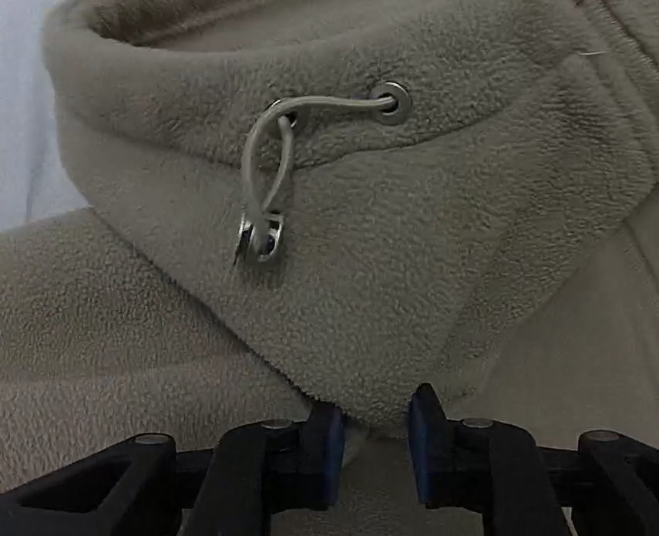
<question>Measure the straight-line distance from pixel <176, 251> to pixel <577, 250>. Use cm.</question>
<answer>10.6 cm</answer>
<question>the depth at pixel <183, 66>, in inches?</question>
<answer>5.5 in</answer>
